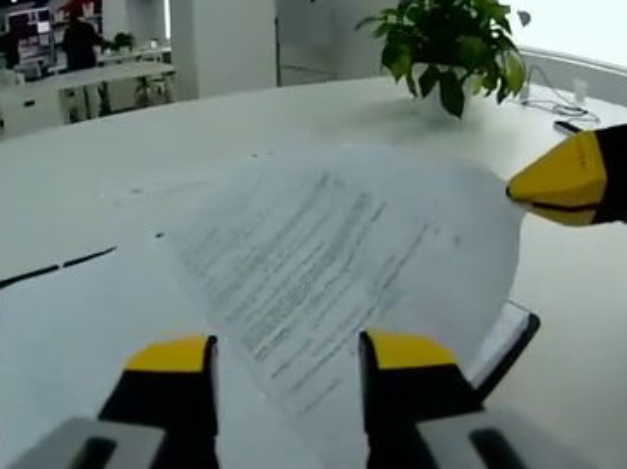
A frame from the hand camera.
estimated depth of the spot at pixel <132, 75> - 75.0 inches
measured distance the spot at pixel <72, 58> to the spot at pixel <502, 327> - 181.1 inches
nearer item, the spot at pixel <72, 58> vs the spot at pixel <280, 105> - the spot at pixel <280, 105>
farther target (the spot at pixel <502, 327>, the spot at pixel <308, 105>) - the spot at pixel <308, 105>
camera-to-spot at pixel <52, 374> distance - 7.7 inches
